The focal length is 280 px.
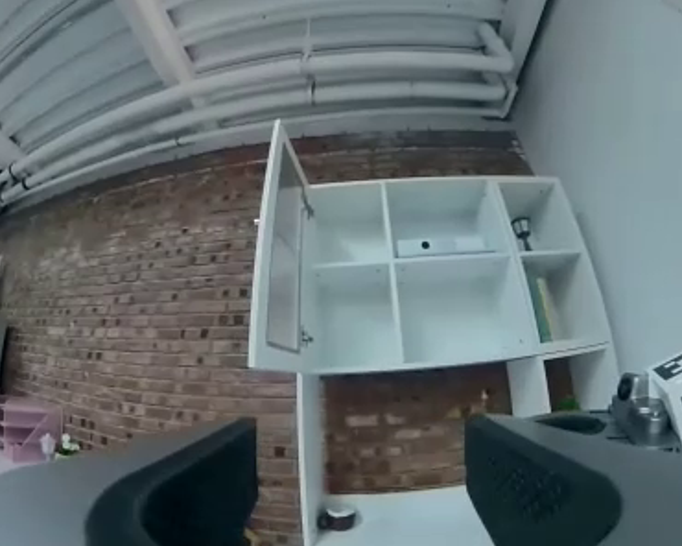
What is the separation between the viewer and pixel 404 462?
94.1cm

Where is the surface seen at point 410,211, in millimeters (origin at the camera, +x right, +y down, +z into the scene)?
(287, -262, 1129)

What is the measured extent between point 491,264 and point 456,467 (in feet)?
2.659

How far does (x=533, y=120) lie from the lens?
3.995ft

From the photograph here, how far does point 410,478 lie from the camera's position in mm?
914

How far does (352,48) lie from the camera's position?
1.335 metres

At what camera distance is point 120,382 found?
121.3 cm

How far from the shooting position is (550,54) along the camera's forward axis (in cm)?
93.7

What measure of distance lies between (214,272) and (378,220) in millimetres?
833

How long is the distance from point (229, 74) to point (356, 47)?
2.331 ft

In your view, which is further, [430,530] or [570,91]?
[570,91]

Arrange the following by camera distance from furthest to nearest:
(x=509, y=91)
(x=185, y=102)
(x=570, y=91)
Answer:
(x=185, y=102)
(x=509, y=91)
(x=570, y=91)

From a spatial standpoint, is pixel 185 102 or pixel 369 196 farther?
pixel 185 102

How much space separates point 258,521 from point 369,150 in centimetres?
189.6

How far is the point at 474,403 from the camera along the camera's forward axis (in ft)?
3.211

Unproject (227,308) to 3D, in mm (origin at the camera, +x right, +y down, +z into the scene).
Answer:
(-532, 165, 1263)

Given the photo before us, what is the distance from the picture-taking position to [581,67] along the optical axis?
30.04 inches

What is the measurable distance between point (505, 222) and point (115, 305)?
6.443ft

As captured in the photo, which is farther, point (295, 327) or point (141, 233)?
point (141, 233)

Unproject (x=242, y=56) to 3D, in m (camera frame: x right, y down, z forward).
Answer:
(-0.594, -1.253, 1.365)

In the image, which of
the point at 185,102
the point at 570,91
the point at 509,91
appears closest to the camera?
the point at 570,91

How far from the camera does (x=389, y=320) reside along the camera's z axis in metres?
1.053

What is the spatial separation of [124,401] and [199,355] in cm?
53.7
